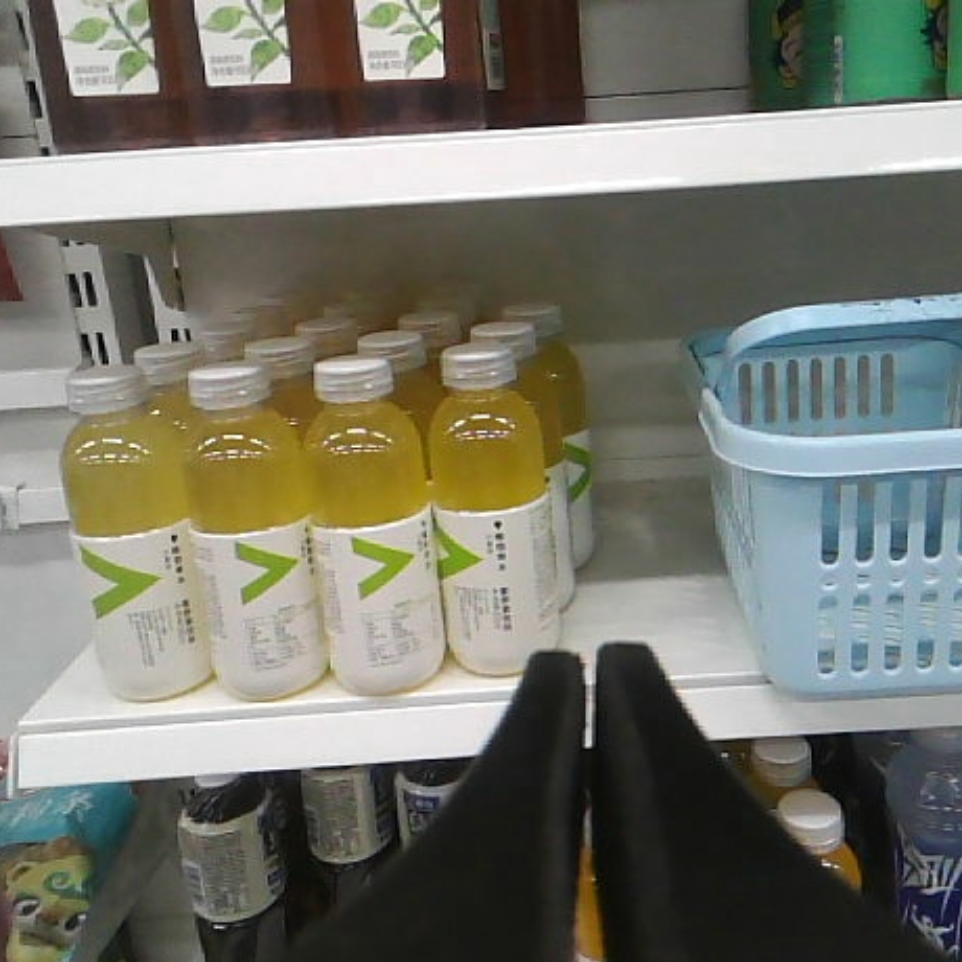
How far ahead of your fingertips is the basket near [925, 565], counting only the way the gripper faces?
[A] 0.493 m
[B] 0.348 m
Answer: B
Compared with the jaws, is the basket near [925, 565] on the left or the right?
[A] right
[B] left
Answer: A
